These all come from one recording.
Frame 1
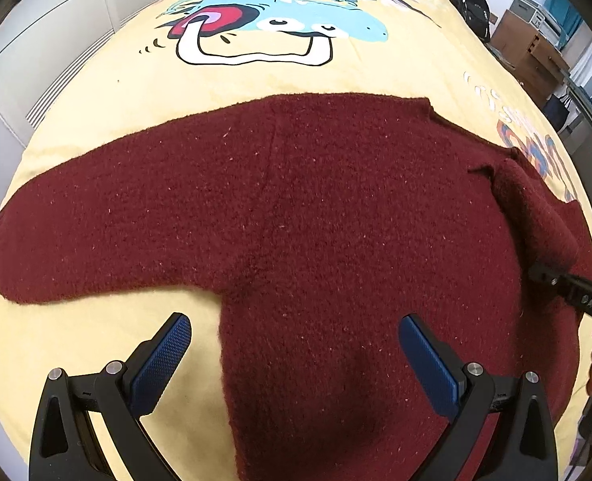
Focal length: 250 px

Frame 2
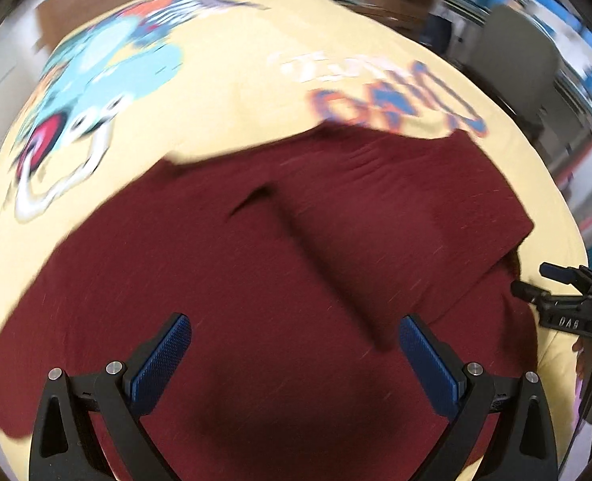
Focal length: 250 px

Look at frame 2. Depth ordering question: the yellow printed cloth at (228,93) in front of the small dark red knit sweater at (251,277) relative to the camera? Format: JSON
{"estimate": false}
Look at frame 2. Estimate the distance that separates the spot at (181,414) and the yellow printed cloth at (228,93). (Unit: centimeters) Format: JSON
{"estimate_cm": 39.7}
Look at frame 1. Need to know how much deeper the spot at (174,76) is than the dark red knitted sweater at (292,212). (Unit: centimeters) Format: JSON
{"estimate_cm": 7.2}
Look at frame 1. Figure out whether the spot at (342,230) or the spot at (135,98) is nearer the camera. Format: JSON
{"estimate": "spot at (342,230)"}
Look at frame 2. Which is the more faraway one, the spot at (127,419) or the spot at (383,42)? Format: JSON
{"estimate": "spot at (383,42)"}
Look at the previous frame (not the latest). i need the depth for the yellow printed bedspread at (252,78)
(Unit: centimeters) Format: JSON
{"estimate_cm": 24.3}
